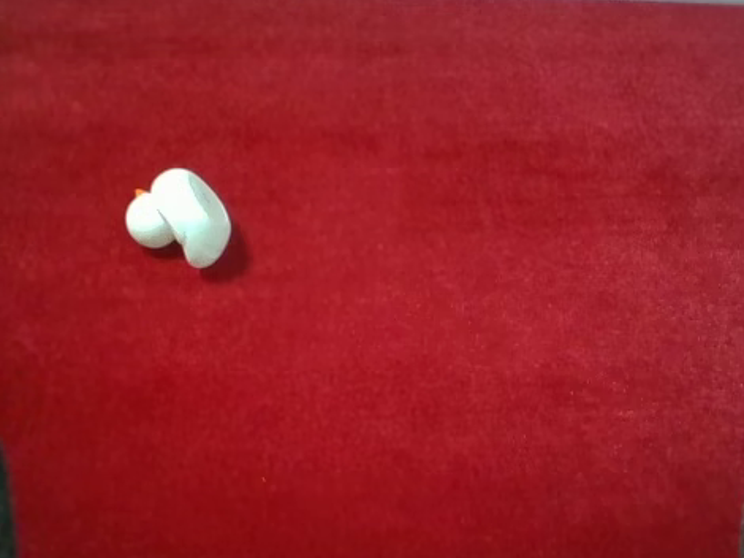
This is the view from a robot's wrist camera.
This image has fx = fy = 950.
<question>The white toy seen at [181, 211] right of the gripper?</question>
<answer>no</answer>
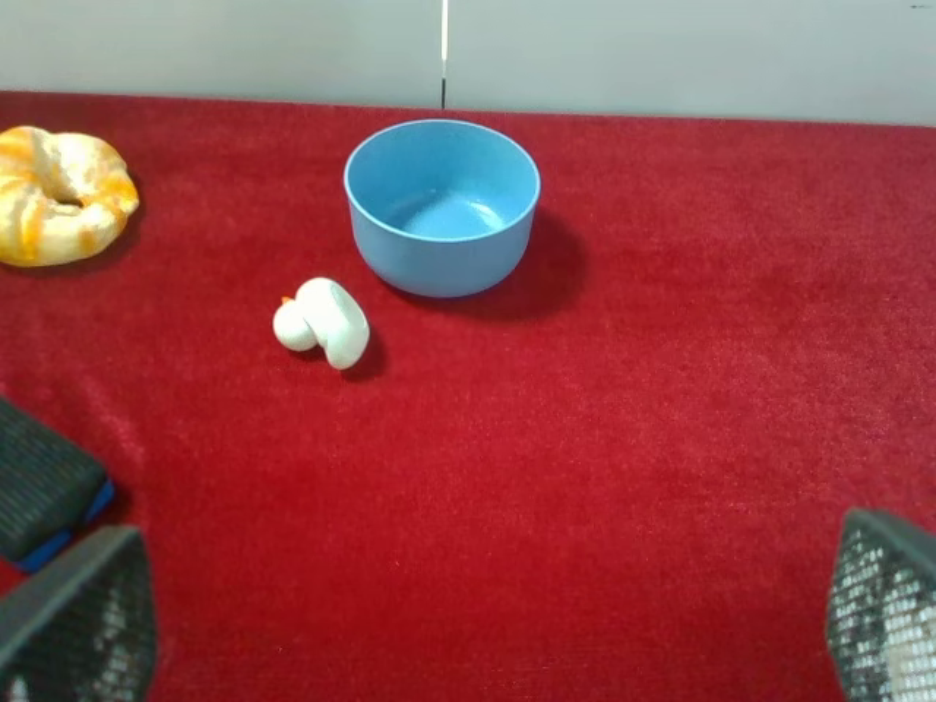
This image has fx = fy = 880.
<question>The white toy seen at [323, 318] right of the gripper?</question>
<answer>no</answer>
